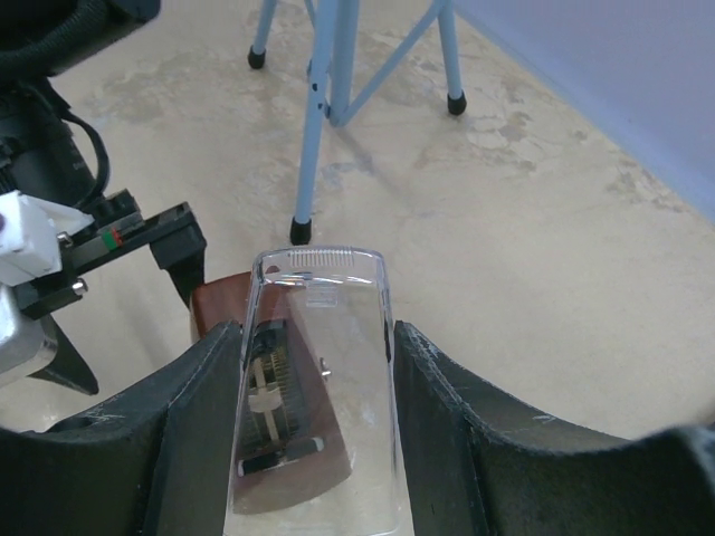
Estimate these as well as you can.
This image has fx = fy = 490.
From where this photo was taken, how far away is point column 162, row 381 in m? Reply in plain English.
Its depth is about 0.093 m.
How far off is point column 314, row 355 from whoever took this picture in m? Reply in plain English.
It's about 0.133 m away.
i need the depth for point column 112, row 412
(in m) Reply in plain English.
I'd say 0.077 m.
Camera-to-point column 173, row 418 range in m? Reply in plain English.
Roughly 0.075 m.
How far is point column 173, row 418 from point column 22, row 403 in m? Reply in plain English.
0.365 m or so.
